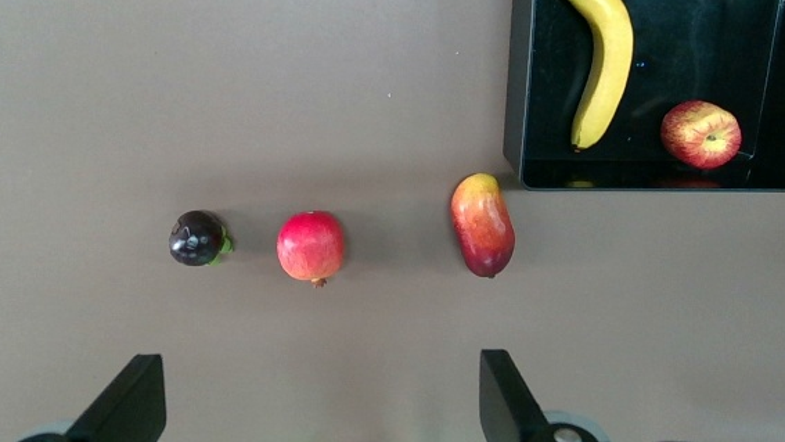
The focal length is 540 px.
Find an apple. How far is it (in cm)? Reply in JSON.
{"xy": [701, 133], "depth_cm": 55.9}
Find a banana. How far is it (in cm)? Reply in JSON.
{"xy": [596, 2], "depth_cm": 55.7}
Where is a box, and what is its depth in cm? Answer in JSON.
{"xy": [712, 3], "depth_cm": 59.3}
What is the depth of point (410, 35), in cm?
59.8
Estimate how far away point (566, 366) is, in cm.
69.0
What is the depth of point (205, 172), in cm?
63.1
